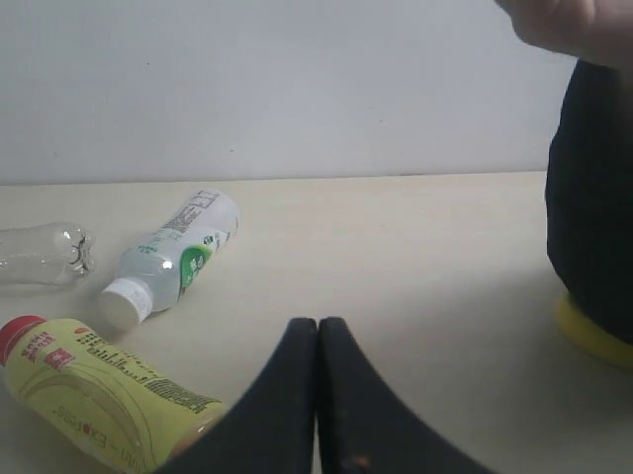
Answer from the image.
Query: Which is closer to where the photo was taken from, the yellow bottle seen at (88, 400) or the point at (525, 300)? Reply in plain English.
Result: Checking the yellow bottle seen at (88, 400) against the point at (525, 300), the one with less depth is the yellow bottle seen at (88, 400).
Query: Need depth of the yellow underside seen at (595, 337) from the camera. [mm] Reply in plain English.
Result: In camera coordinates, the yellow underside seen at (595, 337) has a depth of 384mm.
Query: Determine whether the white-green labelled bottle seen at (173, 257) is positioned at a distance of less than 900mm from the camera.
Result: Yes.
